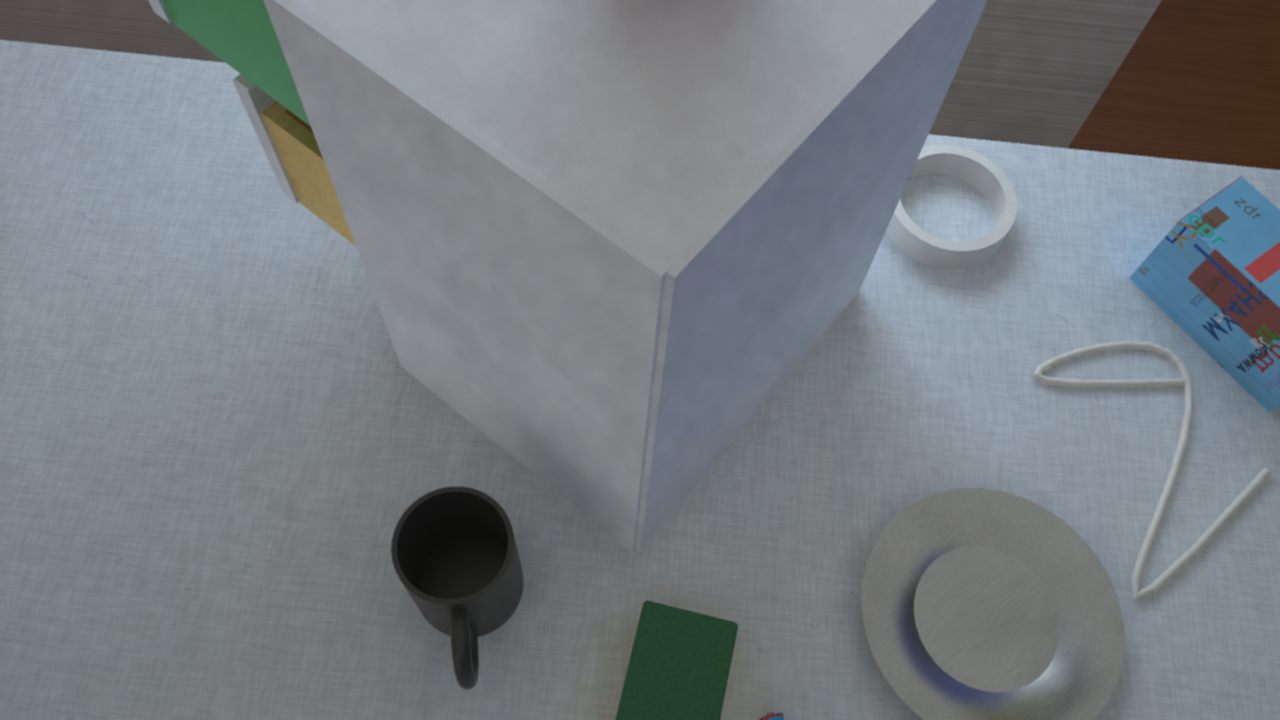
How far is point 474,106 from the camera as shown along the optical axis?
0.39 meters

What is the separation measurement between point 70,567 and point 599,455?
1.115 ft

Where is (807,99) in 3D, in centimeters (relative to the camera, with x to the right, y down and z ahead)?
(6.2, -9.7, 39.4)

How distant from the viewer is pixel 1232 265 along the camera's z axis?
2.204 feet

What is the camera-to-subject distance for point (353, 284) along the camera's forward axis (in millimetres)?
729

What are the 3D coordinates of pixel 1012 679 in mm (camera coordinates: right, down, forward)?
(219, 188, 622)

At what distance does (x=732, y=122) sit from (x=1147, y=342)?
0.47 meters

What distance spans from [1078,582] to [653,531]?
26.0cm

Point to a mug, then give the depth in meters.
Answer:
(459,563), 0.641 meters

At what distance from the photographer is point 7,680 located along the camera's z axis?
60.5 cm

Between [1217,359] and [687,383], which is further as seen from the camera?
[1217,359]

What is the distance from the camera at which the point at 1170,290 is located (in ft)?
2.38

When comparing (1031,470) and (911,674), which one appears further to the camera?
(1031,470)

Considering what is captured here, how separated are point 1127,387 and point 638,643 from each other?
37.7 cm

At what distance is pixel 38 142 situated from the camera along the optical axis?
772 mm

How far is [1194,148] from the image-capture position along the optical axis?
5.339 ft

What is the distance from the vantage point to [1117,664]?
61.7cm

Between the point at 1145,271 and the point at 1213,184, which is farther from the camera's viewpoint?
the point at 1213,184
